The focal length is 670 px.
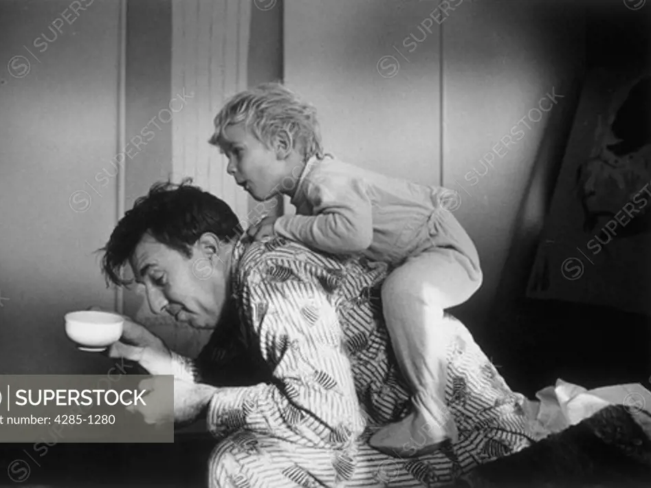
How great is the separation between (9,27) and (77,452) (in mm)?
1454

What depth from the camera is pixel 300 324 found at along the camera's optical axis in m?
2.03

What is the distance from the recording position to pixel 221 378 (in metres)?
2.15

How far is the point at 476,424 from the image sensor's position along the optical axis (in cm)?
213

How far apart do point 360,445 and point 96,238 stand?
1086mm

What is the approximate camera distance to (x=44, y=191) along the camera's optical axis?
7.31 ft

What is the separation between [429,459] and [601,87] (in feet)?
4.52

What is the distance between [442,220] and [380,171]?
26 cm

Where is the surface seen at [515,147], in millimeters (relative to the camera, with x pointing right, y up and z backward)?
(647, 328, -2296)

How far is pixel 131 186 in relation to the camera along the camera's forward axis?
222 cm

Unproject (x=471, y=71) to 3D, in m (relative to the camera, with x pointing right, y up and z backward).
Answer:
(0.50, 0.59, -2.31)

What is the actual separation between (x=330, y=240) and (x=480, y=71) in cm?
81

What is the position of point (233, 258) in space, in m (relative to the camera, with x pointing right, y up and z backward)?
(-0.29, -0.05, -2.14)

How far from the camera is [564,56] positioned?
2318 millimetres

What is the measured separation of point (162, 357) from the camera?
7.13ft

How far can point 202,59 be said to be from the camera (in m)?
2.24

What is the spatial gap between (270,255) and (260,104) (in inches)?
19.6

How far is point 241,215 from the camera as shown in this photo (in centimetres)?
218
